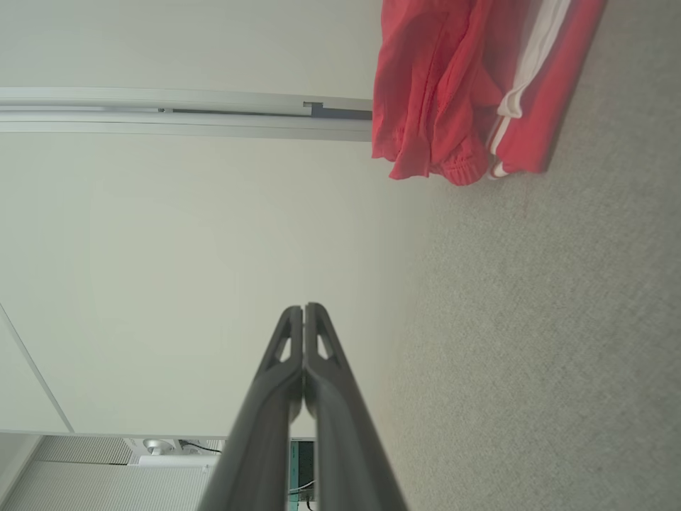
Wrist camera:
Distance from camera: which is greater, pixel (672,252) or pixel (552,464)? Answer in a sentence.
=> Pixel (552,464) is more distant.
Is it the case that pixel (516,332) is closer to the camera than pixel (637,109)?
=> No
Judge whether the garment at (471,84) lies more than 34 centimeters away from the camera.
=> No
Is pixel (525,270) nearer to the camera than pixel (544,27), or the other way round? Answer in a sentence.
=> Pixel (544,27) is in front.
Estimate the camera's range to pixel (538,490). (Unit: cm) No need to be exact. Tell me briefly.
=> Estimated at 19 centimeters.
How far is the garment at (471,84) away from pixel (538,490), in cm? No need to be exact. Tell me briefly.
=> Around 22 centimeters.
